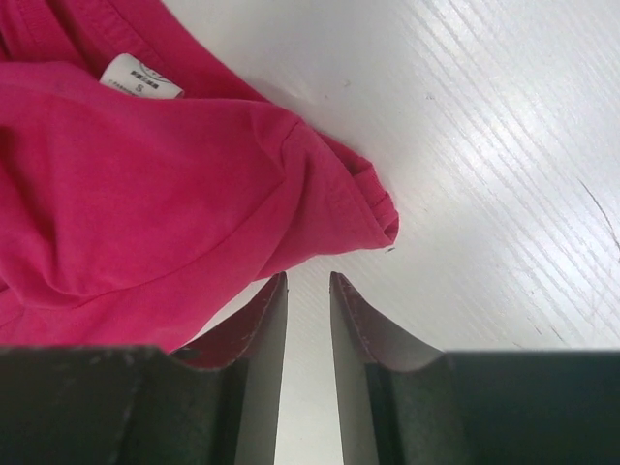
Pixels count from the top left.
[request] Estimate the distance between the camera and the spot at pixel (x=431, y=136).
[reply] ~162 millimeters.
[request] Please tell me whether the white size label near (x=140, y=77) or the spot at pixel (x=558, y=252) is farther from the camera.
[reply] The spot at pixel (x=558, y=252).
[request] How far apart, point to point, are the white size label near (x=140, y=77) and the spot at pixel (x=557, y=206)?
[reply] ~184 millimeters.
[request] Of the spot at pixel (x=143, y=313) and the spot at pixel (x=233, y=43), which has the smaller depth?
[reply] The spot at pixel (x=233, y=43).
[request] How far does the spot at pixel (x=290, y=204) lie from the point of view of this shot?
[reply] ~163 millimeters.
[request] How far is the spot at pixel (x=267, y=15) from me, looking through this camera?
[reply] ~148 millimeters.
